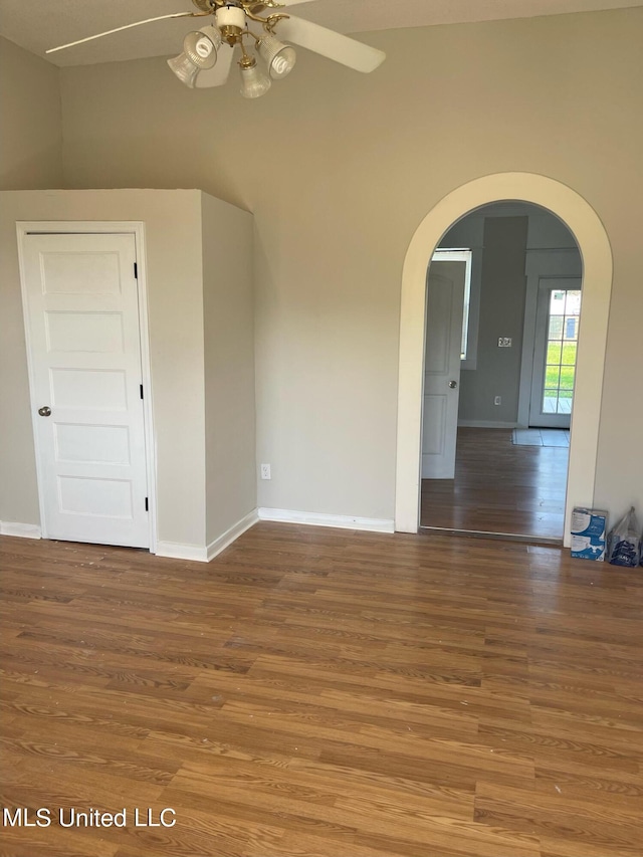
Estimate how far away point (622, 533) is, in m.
3.574
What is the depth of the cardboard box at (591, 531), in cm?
363.1
